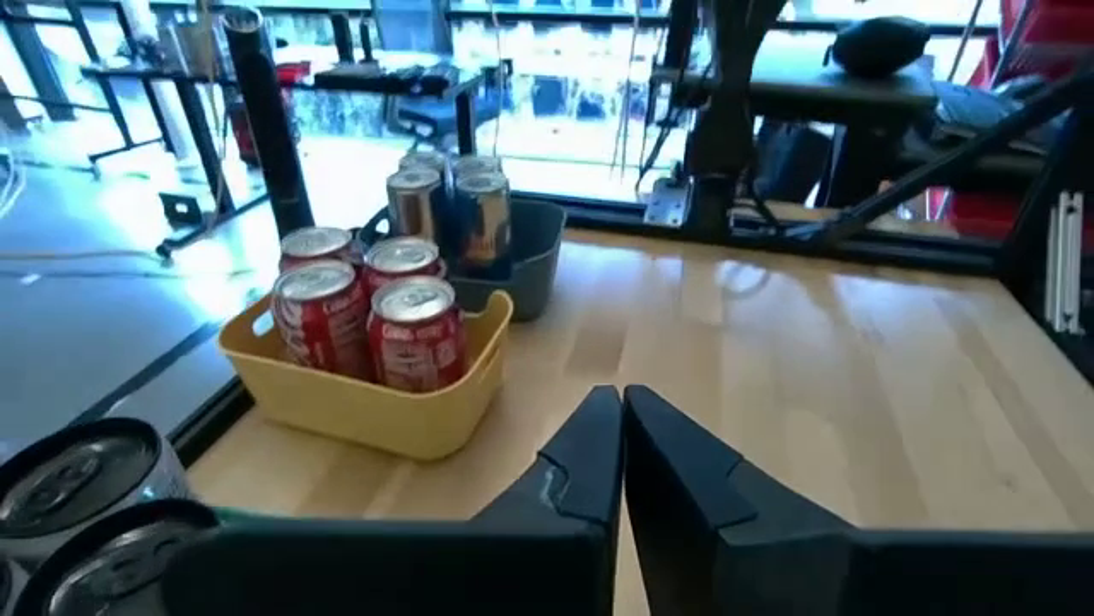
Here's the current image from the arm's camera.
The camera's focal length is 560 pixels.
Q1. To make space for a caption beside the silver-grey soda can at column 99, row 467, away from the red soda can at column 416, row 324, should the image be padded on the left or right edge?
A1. left

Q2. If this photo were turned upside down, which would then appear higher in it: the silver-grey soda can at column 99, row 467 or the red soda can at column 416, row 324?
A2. the silver-grey soda can

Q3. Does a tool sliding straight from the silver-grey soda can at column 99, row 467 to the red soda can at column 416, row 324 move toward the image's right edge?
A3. yes

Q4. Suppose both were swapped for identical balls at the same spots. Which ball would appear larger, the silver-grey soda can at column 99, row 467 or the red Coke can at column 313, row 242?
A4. the silver-grey soda can

